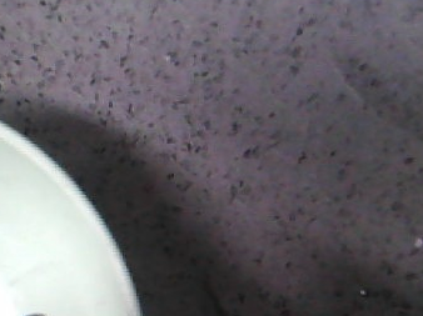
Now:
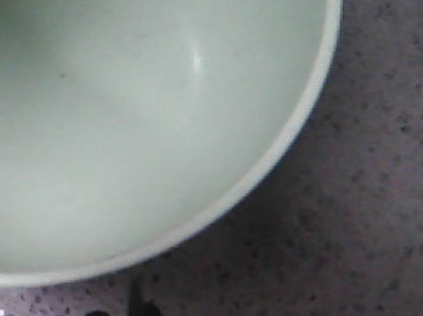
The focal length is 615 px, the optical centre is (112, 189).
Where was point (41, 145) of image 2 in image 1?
out of view
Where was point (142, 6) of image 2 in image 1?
[1, 253]
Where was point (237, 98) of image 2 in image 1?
out of view
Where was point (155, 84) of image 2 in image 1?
out of view
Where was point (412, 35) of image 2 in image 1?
[269, 213]
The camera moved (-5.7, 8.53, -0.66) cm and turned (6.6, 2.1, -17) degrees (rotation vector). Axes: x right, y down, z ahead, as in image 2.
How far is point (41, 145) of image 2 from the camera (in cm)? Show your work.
In image 1: out of view, so can't triangulate
Depth ≈ 18.1 cm
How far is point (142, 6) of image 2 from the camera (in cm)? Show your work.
In image 1: (1, 253)
Lens distortion: small
With the camera's turn undone = (1, 253) rotated by (-6.6, -2.1, 17) degrees = (-49, 286)
Shift in y = 286 − 6 = 280 px
Pixels from centre = 286 − 189 = 97 px
Depth = (focal length × move down − pixels from centre × move ahead) / shift = (615 × 8.53 − 97 × (-0.66)) / 280 = (5245.95 − (-64.02)) / 280 = 5309.97 / 280 = 19.0 cm
